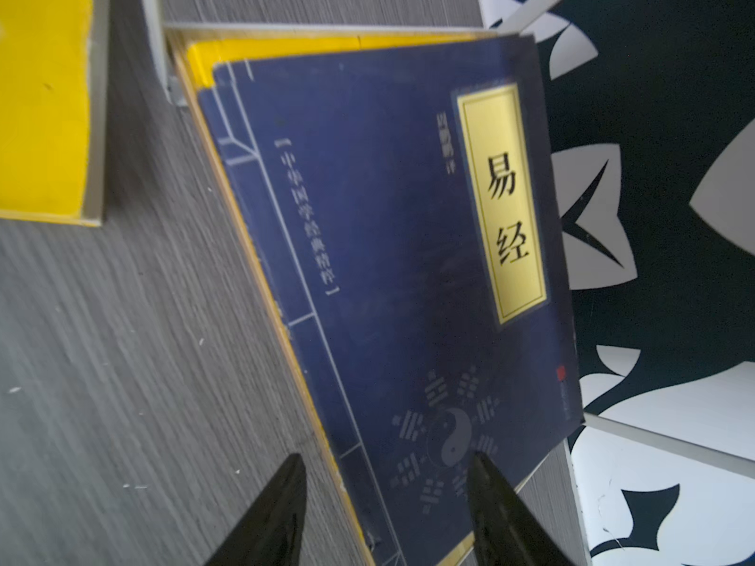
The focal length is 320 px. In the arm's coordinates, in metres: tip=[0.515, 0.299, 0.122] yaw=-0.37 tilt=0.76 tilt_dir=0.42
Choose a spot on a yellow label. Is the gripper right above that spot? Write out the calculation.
Yellow label: at (490, 109)
Going straight down, the gripper lands at: (347, 437)
Gap right in the image: about 0.053 m
Gap up in the image: about 0.119 m
Image right, in the arm's axes = (cos(yaw), sin(yaw)) = (cos(-0.37), sin(-0.37)) = (0.932, -0.362)
Image up, in the arm's axes = (-sin(yaw), cos(yaw)) = (0.362, 0.932)
Move = gap right * image right + gap up * image up = 0.053 * (0.932, -0.362) + 0.119 * (0.362, 0.932) = (0.092, 0.092) m
New position = tip + move = (0.515, 0.299) + (0.092, 0.092) = (0.607, 0.391) m
Length of the move = sqrt(0.092^2 + 0.092^2) = 0.130 m
Lined up (within 0.02 m)? 0.130 >= 0.02, so no
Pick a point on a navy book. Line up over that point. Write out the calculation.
Navy book: at (382, 156)
Going straight down, the gripper lands at: (347, 437)
Gap right in the image: about 0.008 m
Gap up in the image: about 0.094 m
Image right, in the arm's axes = (cos(yaw), sin(yaw)) = (cos(-0.37), sin(-0.37)) = (0.932, -0.362)
Image up, in the arm's axes = (-sin(yaw), cos(yaw)) = (0.362, 0.932)
Move = gap right * image right + gap up * image up = 0.008 * (0.932, -0.362) + 0.094 * (0.362, 0.932) = (0.041, 0.085) m
New position = tip + move = (0.515, 0.299) + (0.041, 0.085) = (0.556, 0.384) m
Length of the move = sqrt(0.041^2 + 0.085^2) = 0.094 m
Lined up before moving (within 0.02 m)? 0.094 >= 0.02, so no
